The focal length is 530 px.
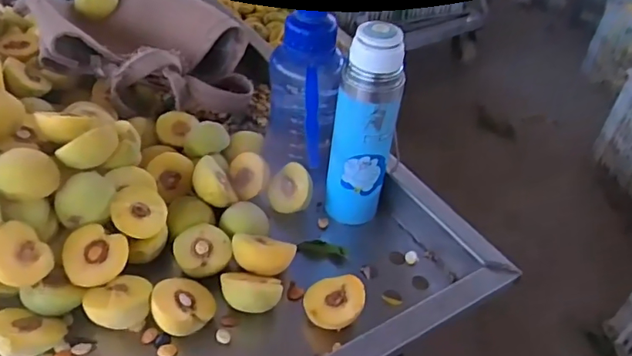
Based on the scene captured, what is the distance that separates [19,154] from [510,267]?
51.0 centimetres

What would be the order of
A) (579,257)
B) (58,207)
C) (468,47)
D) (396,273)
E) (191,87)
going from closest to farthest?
(58,207) < (396,273) < (191,87) < (579,257) < (468,47)

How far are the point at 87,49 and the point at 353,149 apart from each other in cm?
42.9

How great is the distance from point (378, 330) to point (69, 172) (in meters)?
0.352

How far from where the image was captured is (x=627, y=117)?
4.556ft

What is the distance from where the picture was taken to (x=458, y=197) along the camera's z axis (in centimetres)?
149.7

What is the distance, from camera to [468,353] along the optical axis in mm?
1136

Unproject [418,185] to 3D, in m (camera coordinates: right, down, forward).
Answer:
(0.123, 0.009, 0.636)

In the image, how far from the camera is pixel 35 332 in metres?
0.484

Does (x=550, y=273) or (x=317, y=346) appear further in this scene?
(x=550, y=273)

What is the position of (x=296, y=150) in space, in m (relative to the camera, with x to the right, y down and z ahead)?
(-0.024, -0.033, 0.645)

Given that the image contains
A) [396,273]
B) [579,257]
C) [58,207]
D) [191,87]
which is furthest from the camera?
[579,257]

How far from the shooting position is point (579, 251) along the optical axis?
53.45 inches

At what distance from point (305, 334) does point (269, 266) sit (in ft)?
0.263

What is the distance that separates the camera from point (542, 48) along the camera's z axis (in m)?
1.949

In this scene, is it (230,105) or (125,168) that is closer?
(125,168)

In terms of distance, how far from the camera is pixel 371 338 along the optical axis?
464 millimetres

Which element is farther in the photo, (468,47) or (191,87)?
(468,47)

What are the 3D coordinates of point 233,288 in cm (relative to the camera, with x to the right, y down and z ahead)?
(-8.3, 11.0, 52.6)

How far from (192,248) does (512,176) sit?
3.239ft

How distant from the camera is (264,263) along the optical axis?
21.92 inches

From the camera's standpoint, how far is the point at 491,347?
1132mm

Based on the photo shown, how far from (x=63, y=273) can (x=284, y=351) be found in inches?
9.00
